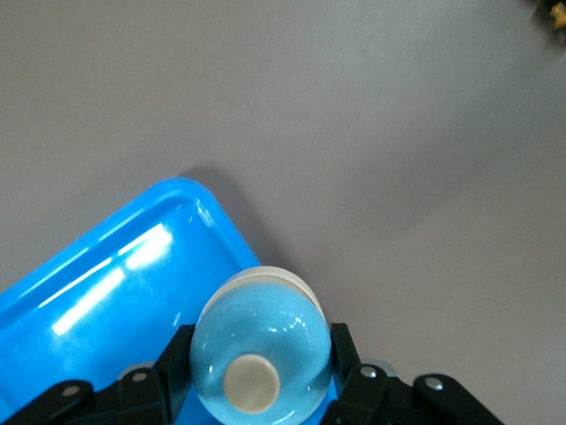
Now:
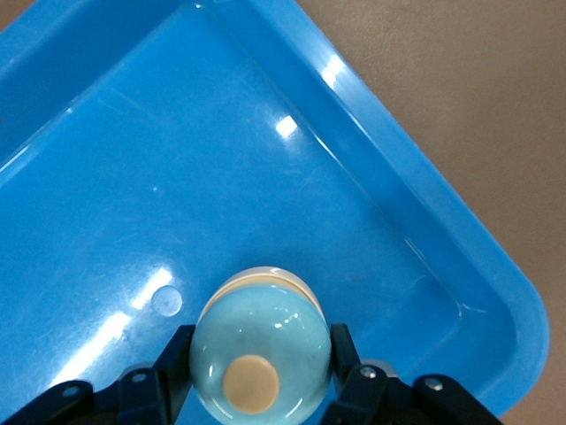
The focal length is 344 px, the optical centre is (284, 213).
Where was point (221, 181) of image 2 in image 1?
[193, 300]
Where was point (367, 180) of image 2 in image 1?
hidden
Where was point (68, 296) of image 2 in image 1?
[108, 347]
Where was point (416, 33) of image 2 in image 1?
[309, 232]
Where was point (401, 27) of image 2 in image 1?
[301, 228]
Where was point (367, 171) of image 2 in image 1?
hidden
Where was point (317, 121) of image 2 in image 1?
hidden
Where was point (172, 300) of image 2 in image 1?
hidden
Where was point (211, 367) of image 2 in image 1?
moved
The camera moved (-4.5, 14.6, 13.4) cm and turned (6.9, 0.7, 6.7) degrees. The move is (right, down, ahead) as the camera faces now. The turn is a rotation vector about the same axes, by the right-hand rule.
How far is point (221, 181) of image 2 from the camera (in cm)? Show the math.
Match in image 1: (193, 300)
Lens distortion: small
With the camera's turn undone = (193, 300) rotated by (-6.9, -0.7, -6.7) degrees = (198, 357)
Parallax in y = 357 - 181 = 176 px
Pixels from centre = 357 - 213 = 144 px
Depth = (focal length * move down - pixels from centre * move ahead) / parallax = (344 * 14.6 - 144 * 13.4) / 176 = (5022.4 - 1929.6) / 176 = 3092.8 / 176 = 17.6 cm
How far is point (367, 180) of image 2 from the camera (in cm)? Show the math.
Match in image 1: hidden, so can't triangulate
Depth: about 16.8 cm
